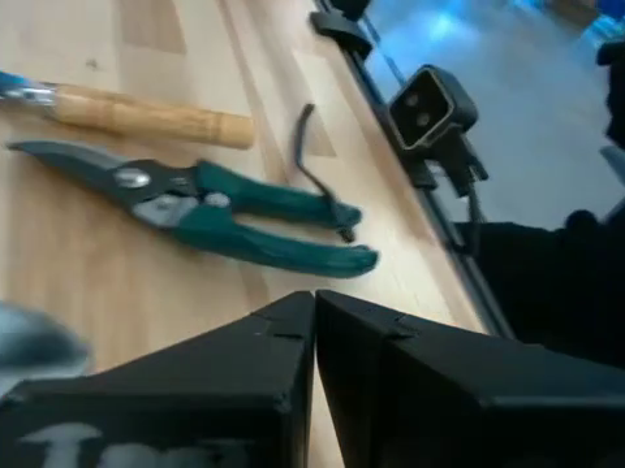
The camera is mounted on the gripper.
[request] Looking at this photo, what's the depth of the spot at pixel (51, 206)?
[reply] The camera is 16.2 cm from the spot at pixel (51, 206).
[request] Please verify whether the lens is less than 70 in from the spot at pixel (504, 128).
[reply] nope
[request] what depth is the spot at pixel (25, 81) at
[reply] Its depth is about 17.8 cm.
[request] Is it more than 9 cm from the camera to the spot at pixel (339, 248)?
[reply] yep
